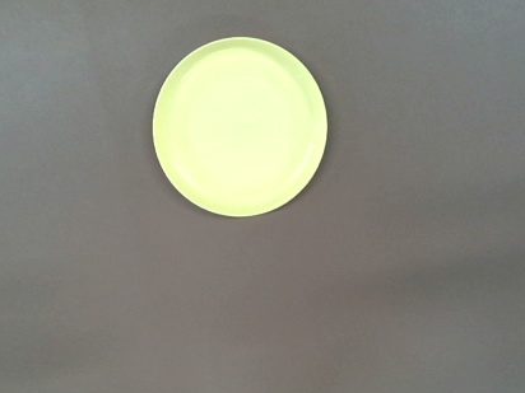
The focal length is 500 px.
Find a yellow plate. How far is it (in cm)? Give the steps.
Position in the image: (240, 125)
Edges: (240, 37), (240, 216)
Size in the image = 216 - 37 = 179 px
True size ≈ 18.7 cm
Distance = focal length · true size / size in the image = 500 · 18.7 / 179 = 52.2 cm
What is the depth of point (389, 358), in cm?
61.7
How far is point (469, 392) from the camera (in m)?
0.63
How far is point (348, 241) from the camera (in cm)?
57.1
